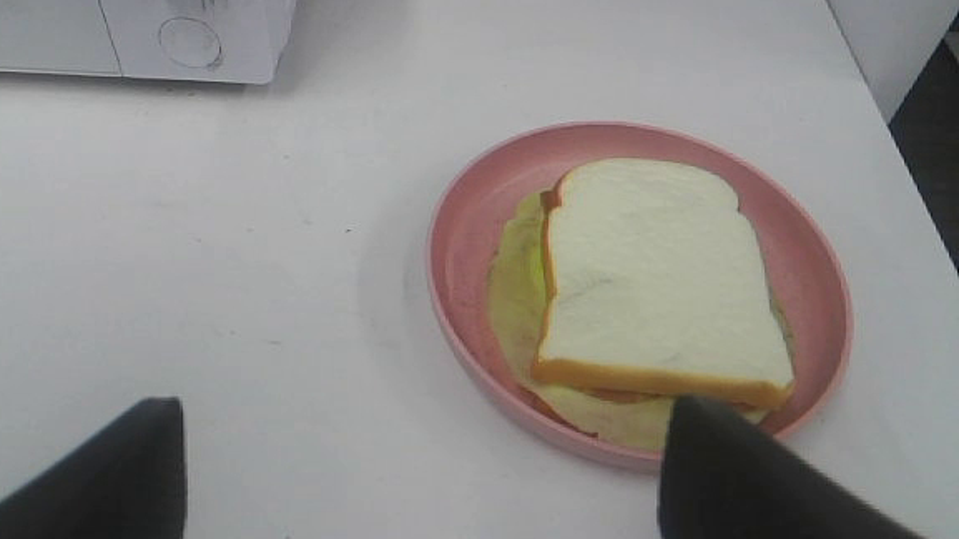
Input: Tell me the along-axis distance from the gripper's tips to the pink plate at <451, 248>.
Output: Still 30.7 cm.
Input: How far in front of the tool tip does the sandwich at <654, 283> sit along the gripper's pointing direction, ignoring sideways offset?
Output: 24.5 cm or so.
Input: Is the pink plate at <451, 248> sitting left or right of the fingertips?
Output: Right, I think.
